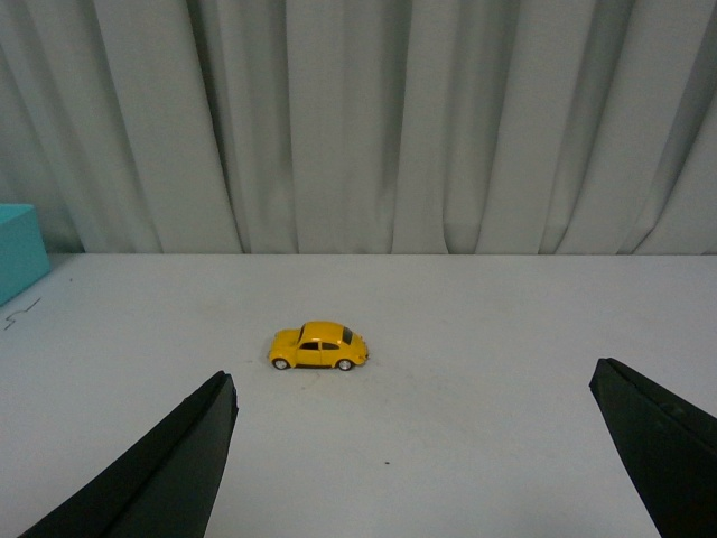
Sideways move to line up with the yellow beetle toy car, please.
A. left by 4.2 cm
B. right by 4.2 cm
A
how far in front of the tool tip is the yellow beetle toy car, along the approach
A. 14.6 cm
B. 49.4 cm
C. 26.9 cm
D. 90.8 cm
C
